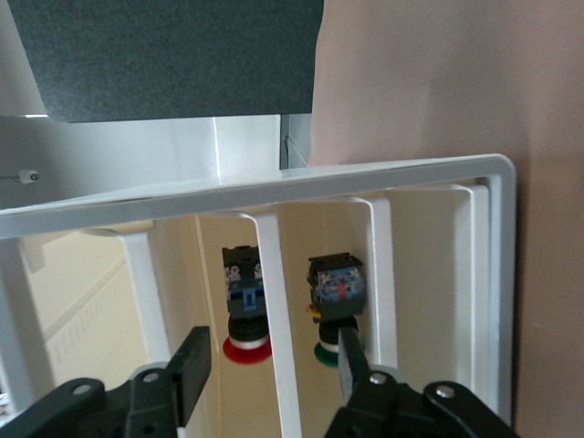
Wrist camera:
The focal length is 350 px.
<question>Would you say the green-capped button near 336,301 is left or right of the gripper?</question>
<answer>right</answer>
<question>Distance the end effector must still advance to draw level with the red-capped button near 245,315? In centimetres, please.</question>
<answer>6.5</answer>
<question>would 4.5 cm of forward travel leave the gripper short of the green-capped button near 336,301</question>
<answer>yes</answer>
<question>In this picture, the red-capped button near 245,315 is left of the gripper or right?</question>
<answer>left</answer>
